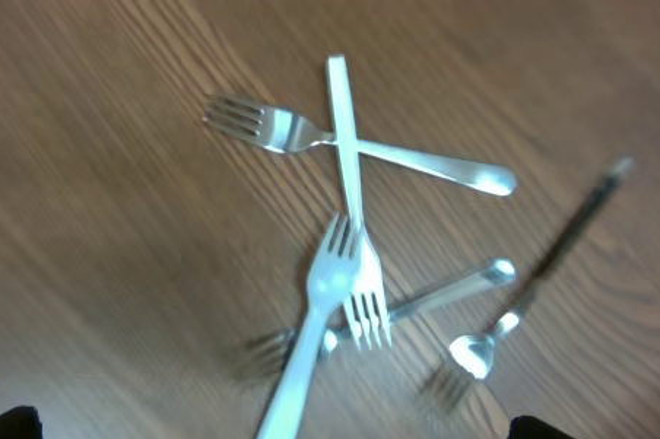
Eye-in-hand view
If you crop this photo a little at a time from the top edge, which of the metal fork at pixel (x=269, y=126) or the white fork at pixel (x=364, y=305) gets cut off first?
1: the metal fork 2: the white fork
1
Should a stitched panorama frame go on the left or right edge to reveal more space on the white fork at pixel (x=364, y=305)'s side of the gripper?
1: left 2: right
2
